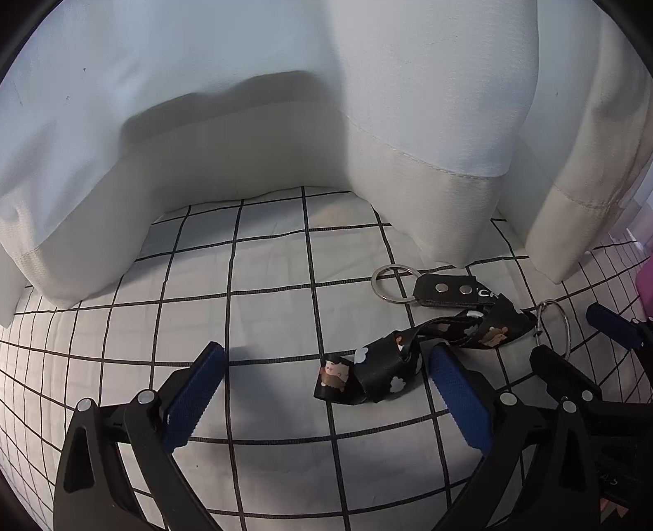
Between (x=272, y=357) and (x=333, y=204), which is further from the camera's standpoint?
(x=333, y=204)

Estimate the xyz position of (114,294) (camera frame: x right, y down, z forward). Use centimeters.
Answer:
(-14.8, 1.9, 12.9)

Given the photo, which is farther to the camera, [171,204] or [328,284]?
[171,204]

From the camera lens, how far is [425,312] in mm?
120

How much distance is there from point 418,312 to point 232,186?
149mm

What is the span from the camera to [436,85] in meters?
0.063

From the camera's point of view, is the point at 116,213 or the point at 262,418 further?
the point at 116,213

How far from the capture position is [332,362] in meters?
0.098

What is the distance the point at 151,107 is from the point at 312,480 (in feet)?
0.720

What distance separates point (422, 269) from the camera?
13.5cm

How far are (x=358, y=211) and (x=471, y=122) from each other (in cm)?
10.1

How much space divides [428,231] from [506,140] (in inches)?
2.52

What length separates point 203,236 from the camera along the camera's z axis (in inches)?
6.09

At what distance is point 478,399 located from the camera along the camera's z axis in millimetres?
62

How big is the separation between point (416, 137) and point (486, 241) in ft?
0.325

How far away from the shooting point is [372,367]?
92mm

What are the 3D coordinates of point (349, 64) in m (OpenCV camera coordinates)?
(0.010, -0.090, 0.087)

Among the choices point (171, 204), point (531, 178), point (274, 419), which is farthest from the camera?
point (171, 204)

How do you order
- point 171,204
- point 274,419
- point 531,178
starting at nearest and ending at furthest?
point 274,419, point 531,178, point 171,204

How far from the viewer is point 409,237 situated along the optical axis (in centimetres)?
14.8

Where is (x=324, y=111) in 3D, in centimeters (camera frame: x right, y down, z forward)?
(-0.2, -9.5, 13.6)

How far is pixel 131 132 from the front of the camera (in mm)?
114

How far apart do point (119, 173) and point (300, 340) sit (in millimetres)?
158
